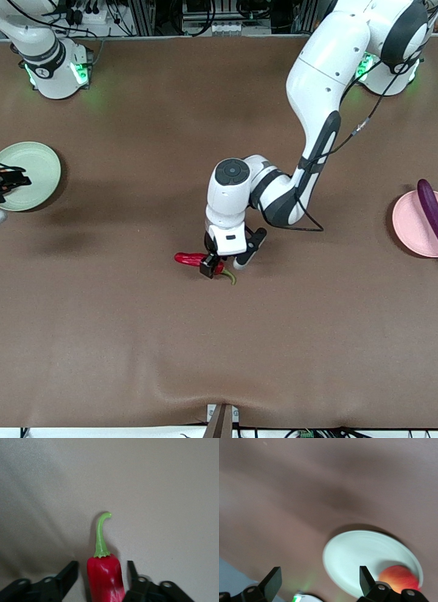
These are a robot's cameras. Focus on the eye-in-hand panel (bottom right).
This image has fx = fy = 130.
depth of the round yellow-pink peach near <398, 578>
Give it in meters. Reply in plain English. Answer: Roughly 0.253 m from the viewpoint.
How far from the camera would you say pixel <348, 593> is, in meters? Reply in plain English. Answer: The depth is 0.427 m.
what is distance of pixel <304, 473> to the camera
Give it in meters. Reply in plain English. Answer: The camera is 0.302 m from pixel <304, 473>.
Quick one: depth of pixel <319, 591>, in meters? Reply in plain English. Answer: About 0.494 m.
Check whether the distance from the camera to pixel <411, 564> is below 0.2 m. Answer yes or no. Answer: No.
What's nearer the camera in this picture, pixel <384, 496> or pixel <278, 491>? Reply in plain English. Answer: Pixel <384, 496> is the nearer one.
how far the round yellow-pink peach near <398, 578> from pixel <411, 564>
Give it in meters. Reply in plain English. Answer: My estimate is 0.050 m.
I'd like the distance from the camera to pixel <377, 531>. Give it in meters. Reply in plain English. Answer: About 0.288 m.
